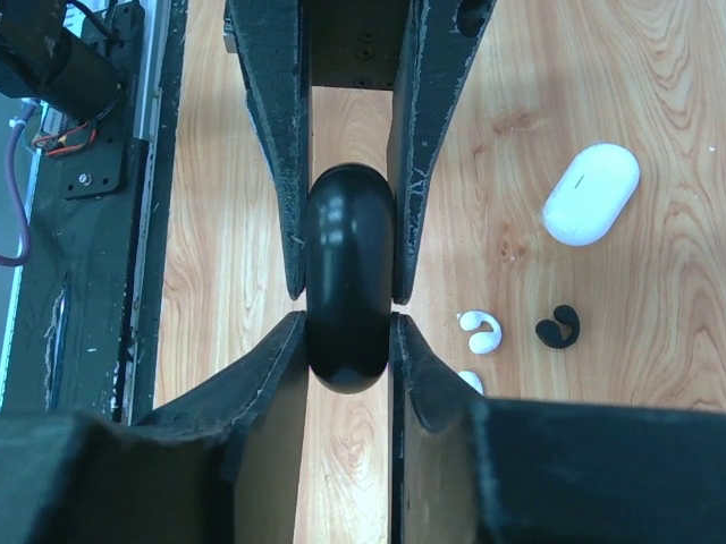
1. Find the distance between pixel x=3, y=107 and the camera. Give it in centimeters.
about 51.0 centimeters
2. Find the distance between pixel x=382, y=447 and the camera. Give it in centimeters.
about 31.6 centimeters
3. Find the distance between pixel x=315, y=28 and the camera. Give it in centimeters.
about 14.4 centimeters
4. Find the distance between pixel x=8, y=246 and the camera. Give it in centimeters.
about 46.1 centimeters
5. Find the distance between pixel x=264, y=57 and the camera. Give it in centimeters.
about 11.3 centimeters
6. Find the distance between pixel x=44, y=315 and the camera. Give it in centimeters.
about 42.4 centimeters
